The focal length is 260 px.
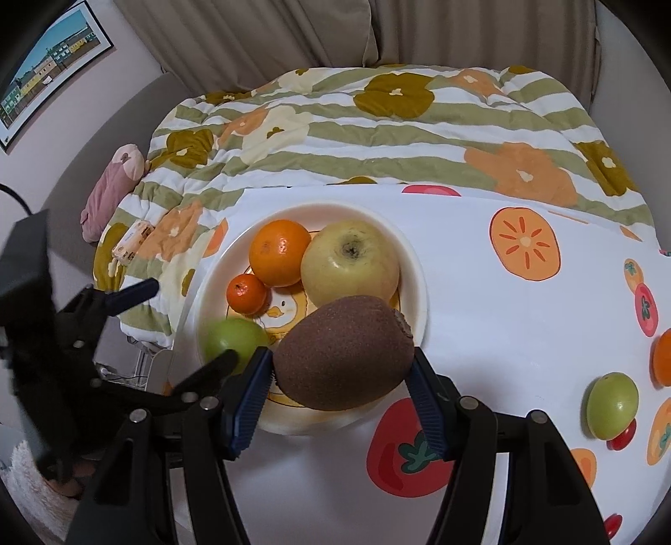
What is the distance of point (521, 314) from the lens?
0.17 m

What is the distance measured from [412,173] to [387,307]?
485 millimetres

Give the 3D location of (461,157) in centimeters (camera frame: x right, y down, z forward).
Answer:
(28.0, -28.6, 47.0)

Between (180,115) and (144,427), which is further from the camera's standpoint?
(180,115)

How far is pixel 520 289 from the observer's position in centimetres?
18.0

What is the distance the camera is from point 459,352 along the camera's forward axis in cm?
17.6

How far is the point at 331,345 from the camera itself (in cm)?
9.8

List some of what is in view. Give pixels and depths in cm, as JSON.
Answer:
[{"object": "cloth", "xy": [524, 336], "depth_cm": 16.4}, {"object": "plate", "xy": [413, 268], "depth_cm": 17.9}]

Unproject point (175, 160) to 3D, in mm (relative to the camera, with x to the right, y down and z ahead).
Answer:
(-581, -460, 722)

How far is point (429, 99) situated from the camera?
53.9 cm

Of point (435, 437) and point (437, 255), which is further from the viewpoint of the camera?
point (437, 255)

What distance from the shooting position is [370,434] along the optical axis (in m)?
0.17

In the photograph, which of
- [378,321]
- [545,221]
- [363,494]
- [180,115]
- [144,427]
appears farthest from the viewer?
[180,115]

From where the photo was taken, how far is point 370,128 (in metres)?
0.60

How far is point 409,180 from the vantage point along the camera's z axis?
1.632 feet

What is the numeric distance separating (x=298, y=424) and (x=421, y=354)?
10.4cm

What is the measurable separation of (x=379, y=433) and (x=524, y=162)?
0.62 meters

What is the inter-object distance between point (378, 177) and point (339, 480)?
0.55 m
